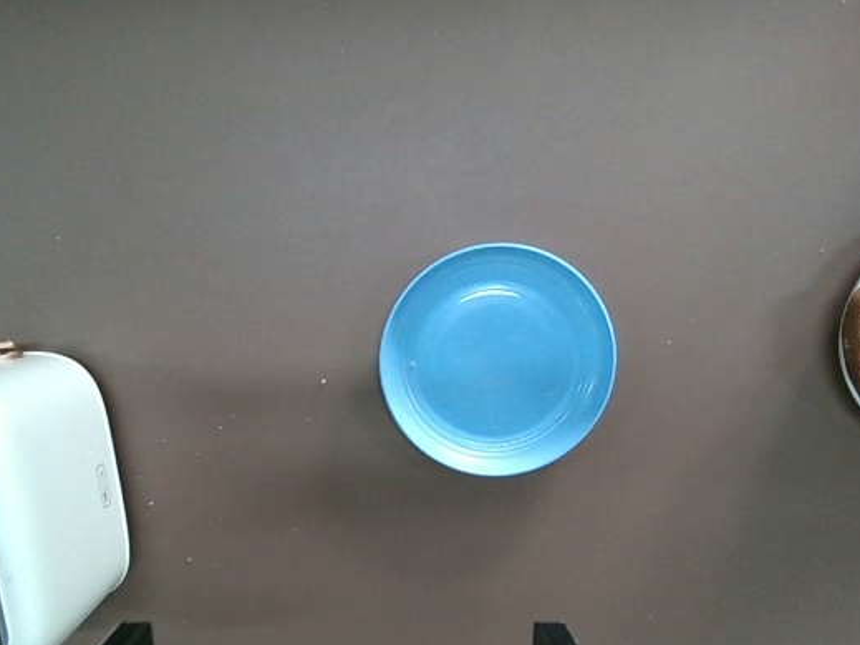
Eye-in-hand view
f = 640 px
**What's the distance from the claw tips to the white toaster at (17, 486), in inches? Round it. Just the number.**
14

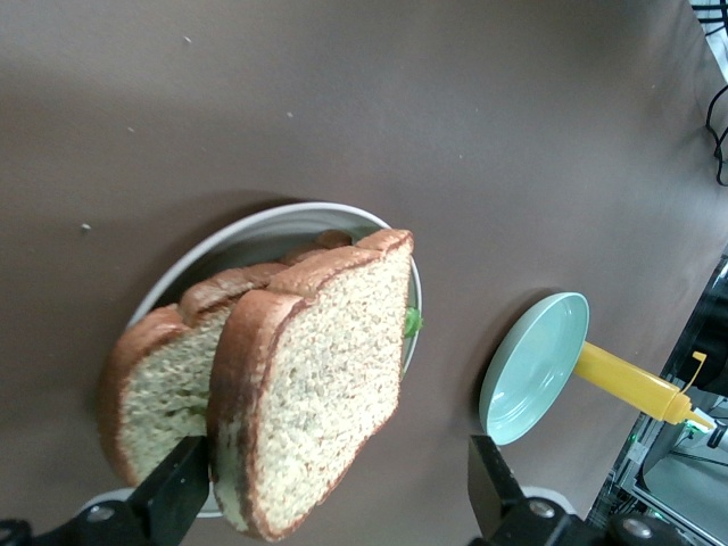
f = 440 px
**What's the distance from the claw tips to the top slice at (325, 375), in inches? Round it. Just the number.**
1

